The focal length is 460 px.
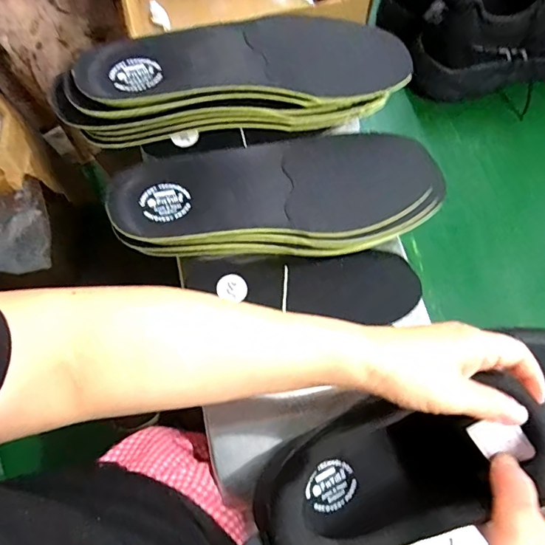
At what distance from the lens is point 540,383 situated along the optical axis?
297mm

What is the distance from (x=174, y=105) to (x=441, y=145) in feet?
1.060

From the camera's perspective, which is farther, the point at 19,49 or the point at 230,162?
the point at 19,49

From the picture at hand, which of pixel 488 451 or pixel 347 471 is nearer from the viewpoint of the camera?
pixel 488 451

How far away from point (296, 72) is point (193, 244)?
18.0cm

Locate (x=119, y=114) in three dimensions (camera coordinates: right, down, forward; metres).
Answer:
(-0.129, -0.132, 0.387)

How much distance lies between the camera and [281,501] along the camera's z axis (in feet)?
0.975

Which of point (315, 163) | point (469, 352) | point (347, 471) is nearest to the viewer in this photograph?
point (469, 352)

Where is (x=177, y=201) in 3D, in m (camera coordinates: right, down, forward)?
(-0.083, -0.062, 0.402)

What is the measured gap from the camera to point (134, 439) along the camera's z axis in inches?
17.50

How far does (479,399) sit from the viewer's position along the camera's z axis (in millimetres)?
282

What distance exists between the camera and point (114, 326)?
253mm

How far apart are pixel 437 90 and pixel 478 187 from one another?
0.470 feet

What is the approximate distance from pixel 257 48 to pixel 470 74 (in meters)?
0.293

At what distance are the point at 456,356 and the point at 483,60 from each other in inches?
16.34

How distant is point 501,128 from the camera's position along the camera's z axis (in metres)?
0.569

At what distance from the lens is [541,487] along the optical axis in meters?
0.266

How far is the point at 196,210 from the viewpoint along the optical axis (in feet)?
1.301

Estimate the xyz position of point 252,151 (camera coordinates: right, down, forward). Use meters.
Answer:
(-0.017, -0.108, 0.411)

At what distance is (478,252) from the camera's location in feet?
1.691

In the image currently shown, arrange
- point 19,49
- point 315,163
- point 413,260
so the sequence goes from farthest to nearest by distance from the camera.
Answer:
1. point 19,49
2. point 413,260
3. point 315,163

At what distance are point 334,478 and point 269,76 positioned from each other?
34.6 cm

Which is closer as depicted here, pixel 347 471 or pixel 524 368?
pixel 524 368
